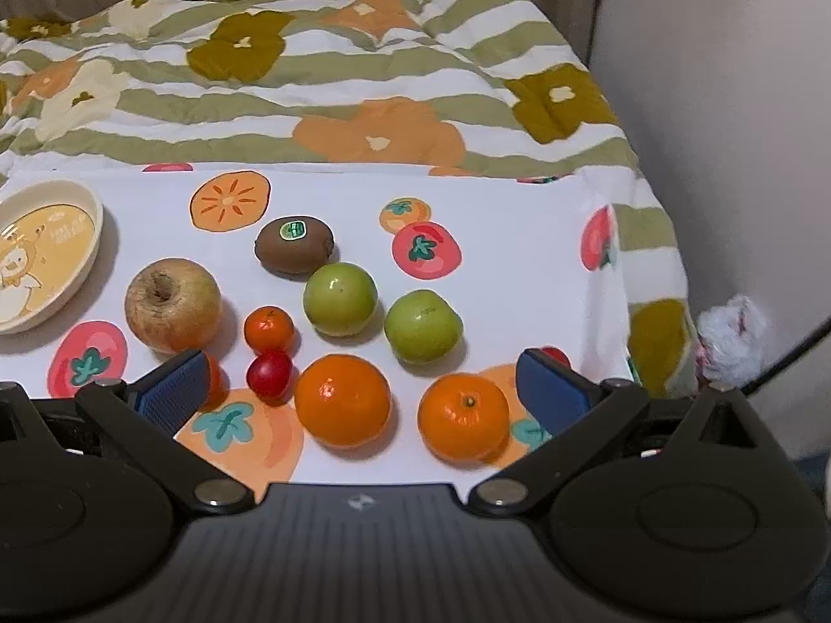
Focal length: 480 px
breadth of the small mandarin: 4 centimeters
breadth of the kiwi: 7 centimeters
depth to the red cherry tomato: 32 centimeters
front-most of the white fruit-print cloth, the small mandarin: the small mandarin
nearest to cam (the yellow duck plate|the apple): the apple
